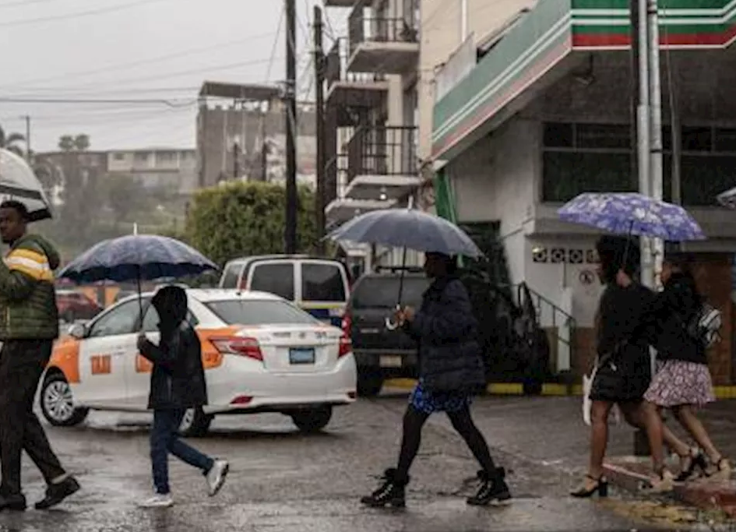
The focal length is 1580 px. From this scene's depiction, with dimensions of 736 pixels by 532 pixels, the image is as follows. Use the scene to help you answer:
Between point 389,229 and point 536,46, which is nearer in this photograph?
point 389,229

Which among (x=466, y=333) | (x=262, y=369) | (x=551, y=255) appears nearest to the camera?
(x=466, y=333)

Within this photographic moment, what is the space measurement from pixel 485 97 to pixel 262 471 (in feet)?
39.5

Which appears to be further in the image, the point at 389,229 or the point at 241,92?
the point at 241,92

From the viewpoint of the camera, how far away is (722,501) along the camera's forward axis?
10749mm

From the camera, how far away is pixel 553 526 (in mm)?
9938

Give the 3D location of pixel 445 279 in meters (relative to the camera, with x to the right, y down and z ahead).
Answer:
(0.53, 0.09, 10.90)

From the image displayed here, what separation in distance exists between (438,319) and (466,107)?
15410mm

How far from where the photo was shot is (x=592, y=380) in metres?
11.3

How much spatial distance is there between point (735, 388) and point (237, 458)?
11635 millimetres

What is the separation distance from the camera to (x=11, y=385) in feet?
34.2

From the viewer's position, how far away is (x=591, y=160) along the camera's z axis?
81.7 ft

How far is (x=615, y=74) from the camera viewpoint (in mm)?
20839

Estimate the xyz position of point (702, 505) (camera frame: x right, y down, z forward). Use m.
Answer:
(2.31, 1.65, 10.93)

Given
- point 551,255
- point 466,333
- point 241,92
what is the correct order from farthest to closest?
point 241,92, point 551,255, point 466,333

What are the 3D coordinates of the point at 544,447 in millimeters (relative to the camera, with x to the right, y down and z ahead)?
(1708, 1761, 15360)

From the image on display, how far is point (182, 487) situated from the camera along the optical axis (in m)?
12.0

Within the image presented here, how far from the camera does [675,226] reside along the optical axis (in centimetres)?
1172

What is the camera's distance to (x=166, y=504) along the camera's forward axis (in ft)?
35.5

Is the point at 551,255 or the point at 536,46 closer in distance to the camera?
the point at 536,46

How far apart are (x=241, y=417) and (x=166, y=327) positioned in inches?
308

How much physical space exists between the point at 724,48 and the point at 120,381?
784cm

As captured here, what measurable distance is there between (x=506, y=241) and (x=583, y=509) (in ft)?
54.0
